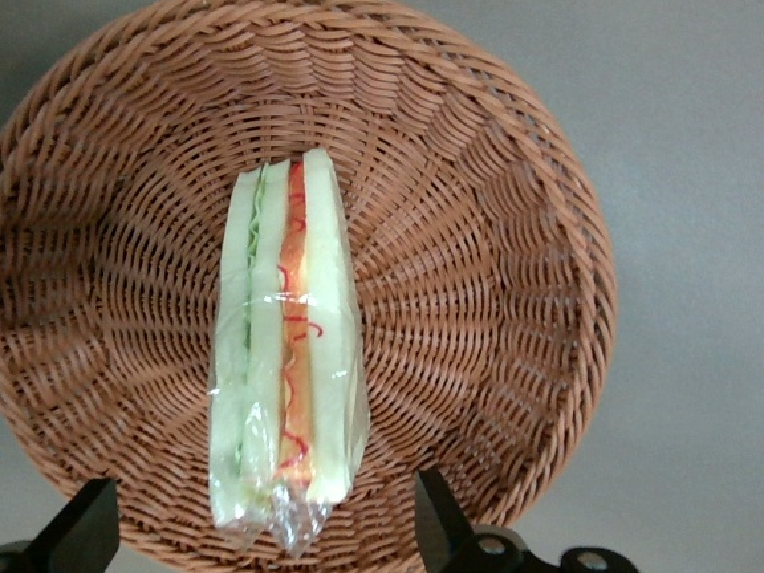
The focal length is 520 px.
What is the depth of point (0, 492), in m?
0.33
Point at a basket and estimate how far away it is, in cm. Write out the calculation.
Position in the image: (479, 236)
Edges: (18, 440), (559, 129)
Size in pixels = sqrt((559 - 18)^2 + (440 - 129)^2) = 624 px
Actual size ≈ 28.7 cm
Distance = focal length * actual size / size in pixels = 520 * 28.7 / 624 = 23.9 cm
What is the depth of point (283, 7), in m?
0.19
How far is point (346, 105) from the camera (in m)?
0.24
